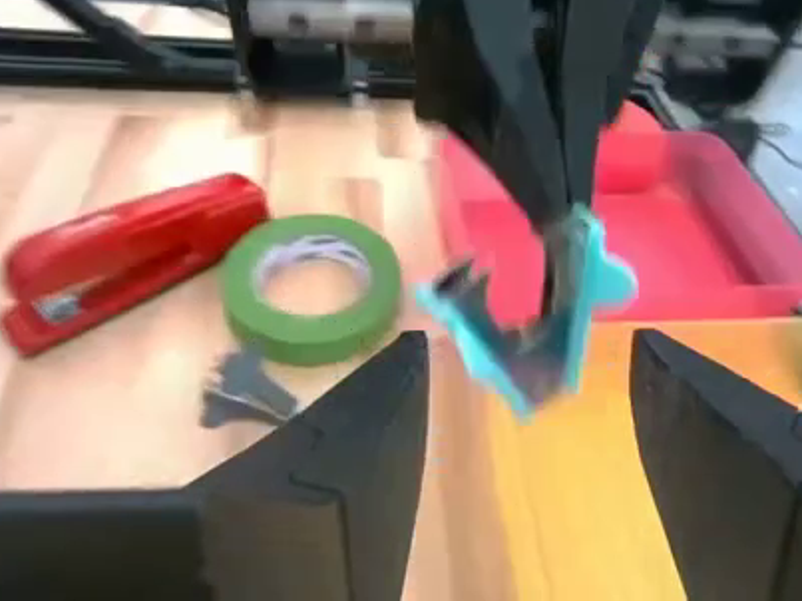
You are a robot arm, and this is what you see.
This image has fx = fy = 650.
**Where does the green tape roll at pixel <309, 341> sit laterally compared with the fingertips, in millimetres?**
left: 113 millimetres

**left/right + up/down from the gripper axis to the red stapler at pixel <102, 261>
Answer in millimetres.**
left: 242 millimetres, down: 93 millimetres

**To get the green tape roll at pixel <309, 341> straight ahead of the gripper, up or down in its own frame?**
down

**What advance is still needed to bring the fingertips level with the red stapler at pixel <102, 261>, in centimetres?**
27.4 centimetres

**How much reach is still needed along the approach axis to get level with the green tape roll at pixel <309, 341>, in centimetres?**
25.8 centimetres

